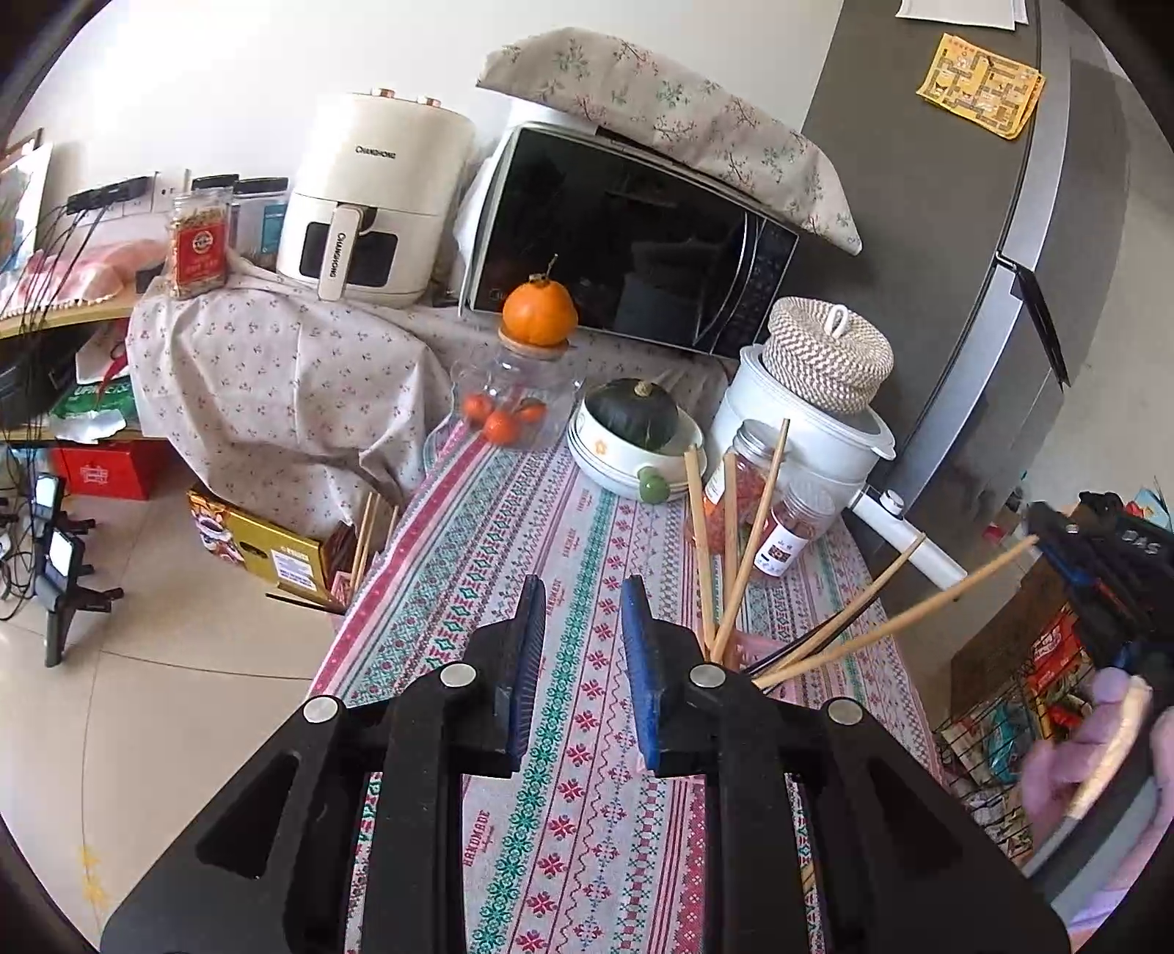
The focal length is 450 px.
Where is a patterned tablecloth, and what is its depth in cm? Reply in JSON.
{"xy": [558, 529], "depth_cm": 45.2}
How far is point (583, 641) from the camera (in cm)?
35.7
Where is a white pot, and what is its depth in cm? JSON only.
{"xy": [800, 434], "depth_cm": 46.2}
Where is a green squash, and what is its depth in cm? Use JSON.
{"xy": [631, 411], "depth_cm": 49.8}
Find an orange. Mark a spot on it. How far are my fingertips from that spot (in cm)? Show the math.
Where the fingertips would meet: pixel (585, 597), depth ~ 13.1 cm
Orange: pixel (540, 312), depth ~ 45.0 cm
Forward = object depth - fingertip depth = 45.0 - 13.1 = 31.9 cm
Right of the fingertips ~ -4.8 cm
Down from the fingertips ~ -20.9 cm
Straight-line distance = sqrt(forward**2 + right**2 + down**2) = sqrt(31.9**2 + (-4.8)**2 + (-20.9)**2) = 38.4 cm
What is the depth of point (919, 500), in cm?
57.9
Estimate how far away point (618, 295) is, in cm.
58.1
